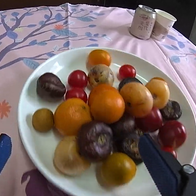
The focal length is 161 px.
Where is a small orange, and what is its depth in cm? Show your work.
Location: (99, 57)
Endpoints: (87, 59), (111, 56)
Apparent span = sqrt((111 - 87)**2 + (59 - 56)**2) = 24 px
Actual span ~ 4.2 cm
Depth = focal length * actual span / apparent span = 161 * 4.2 / 24 = 28.2 cm
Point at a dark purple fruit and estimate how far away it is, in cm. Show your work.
Location: (50, 85)
Endpoints: (36, 83), (66, 91)
Apparent span = sqrt((66 - 36)**2 + (91 - 83)**2) = 31 px
Actual span ~ 4.1 cm
Depth = focal length * actual span / apparent span = 161 * 4.1 / 31 = 21.3 cm
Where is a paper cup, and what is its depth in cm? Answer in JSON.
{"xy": [163, 23], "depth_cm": 38.6}
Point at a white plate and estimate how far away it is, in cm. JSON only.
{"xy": [129, 193], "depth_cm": 14.0}
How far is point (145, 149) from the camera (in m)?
0.10
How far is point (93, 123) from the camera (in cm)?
15.0
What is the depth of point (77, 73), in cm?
23.4
